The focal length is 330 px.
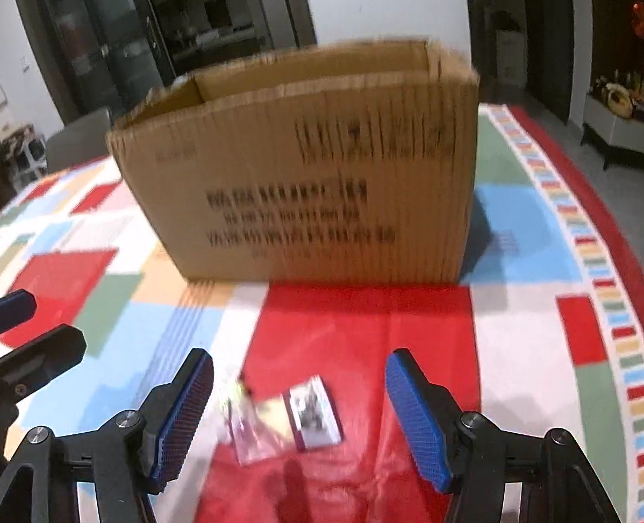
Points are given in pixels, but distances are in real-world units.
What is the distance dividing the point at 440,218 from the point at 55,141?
110.0 cm

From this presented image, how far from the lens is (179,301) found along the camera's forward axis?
0.27 metres

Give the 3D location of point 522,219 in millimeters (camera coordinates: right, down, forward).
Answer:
(191, -40, 272)

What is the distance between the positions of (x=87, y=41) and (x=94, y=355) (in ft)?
6.19

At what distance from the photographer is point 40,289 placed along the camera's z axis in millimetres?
329

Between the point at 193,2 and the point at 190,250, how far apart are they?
13.192 ft

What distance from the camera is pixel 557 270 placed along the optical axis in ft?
0.73

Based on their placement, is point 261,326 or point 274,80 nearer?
point 261,326

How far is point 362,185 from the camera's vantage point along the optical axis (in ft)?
0.59

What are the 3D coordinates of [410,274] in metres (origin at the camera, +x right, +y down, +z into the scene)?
(0.063, 0.009, 0.230)

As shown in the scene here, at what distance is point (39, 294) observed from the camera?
12.69 inches

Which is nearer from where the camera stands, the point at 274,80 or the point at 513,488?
the point at 513,488

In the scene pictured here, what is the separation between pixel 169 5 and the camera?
2550 mm

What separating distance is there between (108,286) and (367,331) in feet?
0.90

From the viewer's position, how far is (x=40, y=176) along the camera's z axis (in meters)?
1.51

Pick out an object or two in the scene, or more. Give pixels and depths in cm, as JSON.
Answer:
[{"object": "small flat snack packet", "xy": [290, 417], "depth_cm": 17.5}]

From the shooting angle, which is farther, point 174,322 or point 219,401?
point 174,322

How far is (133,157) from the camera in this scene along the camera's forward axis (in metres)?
0.19
